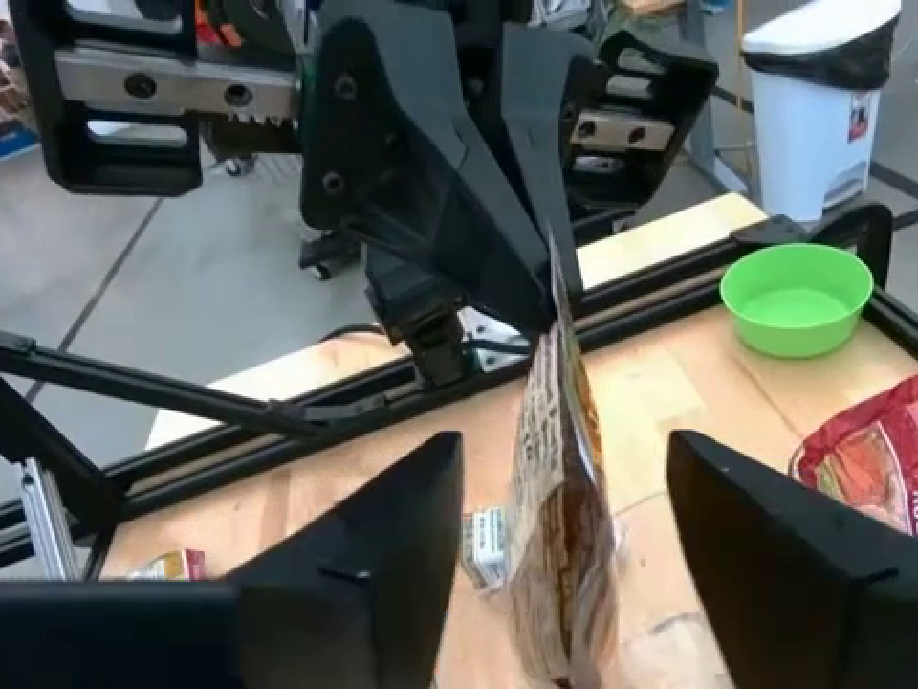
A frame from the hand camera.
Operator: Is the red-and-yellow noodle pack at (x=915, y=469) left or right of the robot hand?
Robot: The side of the gripper that the red-and-yellow noodle pack at (x=915, y=469) is on is the right.
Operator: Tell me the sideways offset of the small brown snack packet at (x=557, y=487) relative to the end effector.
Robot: The left/right displacement of the small brown snack packet at (x=557, y=487) relative to the tool tip is 0.1 centimeters to the left.
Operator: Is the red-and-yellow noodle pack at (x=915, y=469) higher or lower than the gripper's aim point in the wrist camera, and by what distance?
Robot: The tool-frame vertical offset from the gripper line to the red-and-yellow noodle pack at (x=915, y=469) comes out to 11.2 centimeters down.
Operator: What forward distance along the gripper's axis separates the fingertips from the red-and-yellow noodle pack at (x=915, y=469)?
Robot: Counting only the direction the gripper points, the red-and-yellow noodle pack at (x=915, y=469) is ahead of the jaw tips by 17.3 centimeters.
